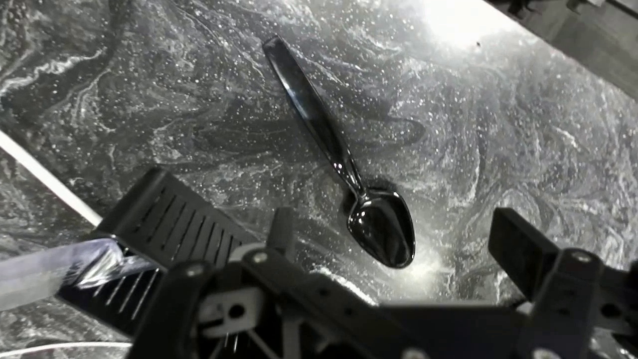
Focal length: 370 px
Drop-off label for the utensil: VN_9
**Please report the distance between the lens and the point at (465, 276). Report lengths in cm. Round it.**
39 cm

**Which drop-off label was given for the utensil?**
VN_9

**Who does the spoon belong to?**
The photo can't tell me who owns the spoon.

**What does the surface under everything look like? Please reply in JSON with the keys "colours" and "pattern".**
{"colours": ["black", "grey", "white"], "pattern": "marble-like swirls with small light specks"}

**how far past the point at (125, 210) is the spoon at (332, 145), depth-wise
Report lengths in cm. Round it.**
6 cm

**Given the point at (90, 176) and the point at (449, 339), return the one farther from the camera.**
The point at (90, 176)

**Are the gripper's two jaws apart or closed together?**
Apart, with a wide gap

